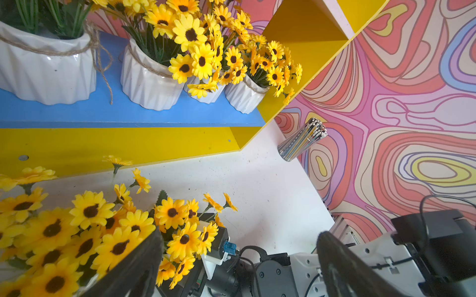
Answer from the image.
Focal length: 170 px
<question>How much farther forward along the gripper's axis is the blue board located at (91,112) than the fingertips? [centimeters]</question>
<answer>15.2 centimeters</answer>
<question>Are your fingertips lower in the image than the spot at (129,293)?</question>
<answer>no</answer>
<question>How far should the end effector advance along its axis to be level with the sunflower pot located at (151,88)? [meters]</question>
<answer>0.193 meters</answer>
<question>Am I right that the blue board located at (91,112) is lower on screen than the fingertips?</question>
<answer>no</answer>
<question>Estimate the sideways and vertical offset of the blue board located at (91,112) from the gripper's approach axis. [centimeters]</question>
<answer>left: 19.4 centimeters, up: 2.6 centimeters</answer>
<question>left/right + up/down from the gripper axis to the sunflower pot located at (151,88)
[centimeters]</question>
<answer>left: 12.9 centimeters, up: 4.9 centimeters</answer>
